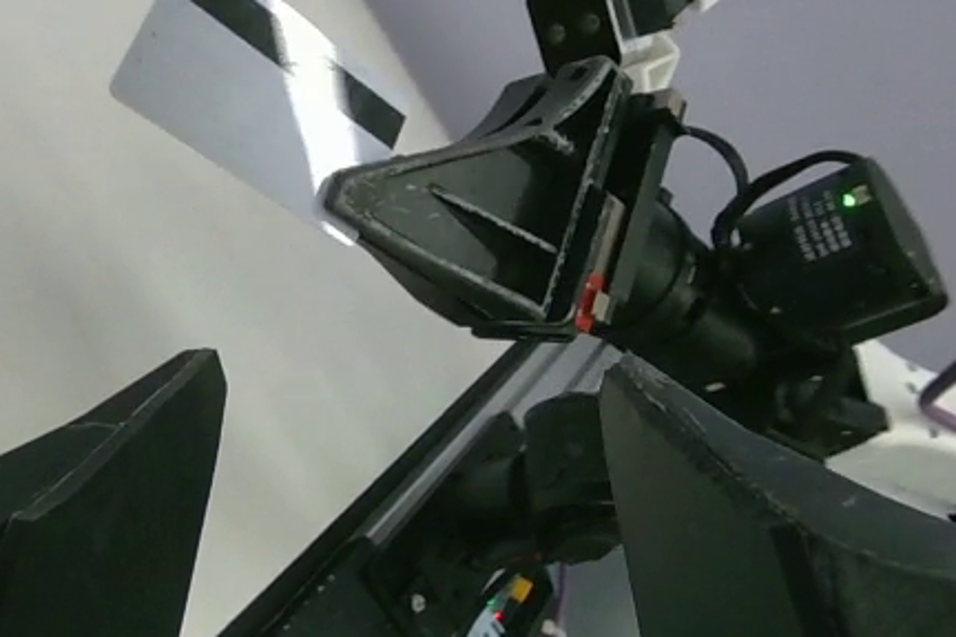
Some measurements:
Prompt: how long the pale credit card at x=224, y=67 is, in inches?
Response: 3.0 inches

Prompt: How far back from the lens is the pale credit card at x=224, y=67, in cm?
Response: 23.5 centimeters

